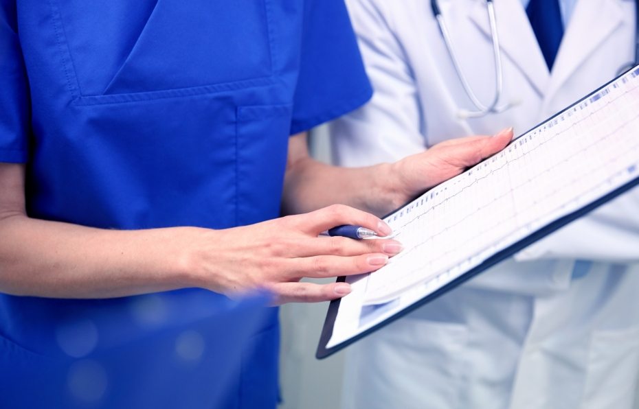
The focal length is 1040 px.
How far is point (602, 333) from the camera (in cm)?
115.0
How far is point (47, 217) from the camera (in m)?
0.99
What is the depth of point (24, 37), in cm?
91.7
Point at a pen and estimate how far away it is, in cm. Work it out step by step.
Pixel: (352, 232)
Endpoints: (328, 230), (376, 234)
Size in the image = √((376 − 328)² + (234 − 230)²) = 48 px
Physical size ≈ 4.2 cm
Distance = focal length × physical size / size in the image = 1040 × 4.2 / 48 = 91.0 cm
